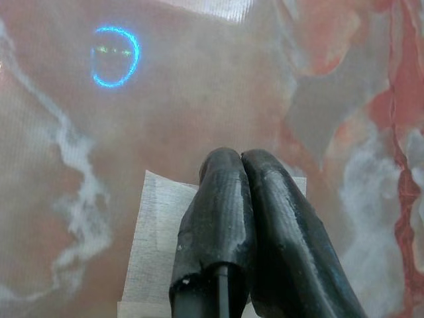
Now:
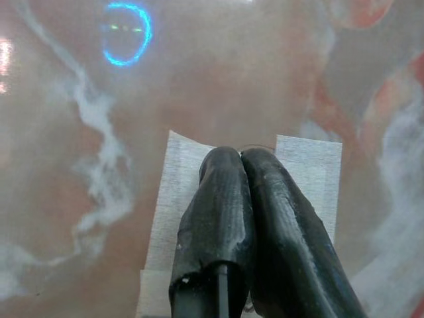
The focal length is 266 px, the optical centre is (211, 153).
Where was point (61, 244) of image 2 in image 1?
[40, 279]
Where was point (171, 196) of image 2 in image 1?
[149, 230]
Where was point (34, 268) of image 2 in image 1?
[11, 305]
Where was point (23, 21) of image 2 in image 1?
[11, 73]
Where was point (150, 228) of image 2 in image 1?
[127, 262]
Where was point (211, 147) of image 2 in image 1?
[185, 184]
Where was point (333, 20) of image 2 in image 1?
[295, 68]
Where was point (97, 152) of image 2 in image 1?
[77, 191]
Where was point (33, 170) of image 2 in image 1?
[15, 209]
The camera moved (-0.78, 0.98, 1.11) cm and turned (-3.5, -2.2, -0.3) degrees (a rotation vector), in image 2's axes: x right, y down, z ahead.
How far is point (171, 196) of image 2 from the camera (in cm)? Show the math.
Match in image 1: (149, 230)
Lens distortion: small
Without the rotation = (149, 230) rotated by (3.5, 2.2, 0.3) degrees = (160, 212)
Parallax in y = 212 − 196 = 16 px
Pixels from centre = 212 − 153 = 59 px
Depth = (focal length × move down − pixels from centre × move ahead) / parallax = (266 × 0.98 − 59 × 1.11) / 16 = (260.68 − 65.49) / 16 = 195.19 / 16 = 12.2 cm
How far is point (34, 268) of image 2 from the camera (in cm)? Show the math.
Match in image 1: (11, 305)
Lens distortion: small
Without the rotation = (11, 305) rotated by (3.5, 2.2, 0.3) degrees = (32, 280)
Parallax in y = 280 − 268 = 12 px
Pixels from centre = 280 − 153 = 127 px
Depth = (focal length × move down − pixels from centre × move ahead) / parallax = (266 × 0.98 − 127 × 1.11) / 12 = (260.68 − 140.97) / 12 = 119.71 / 12 = 10.0 cm
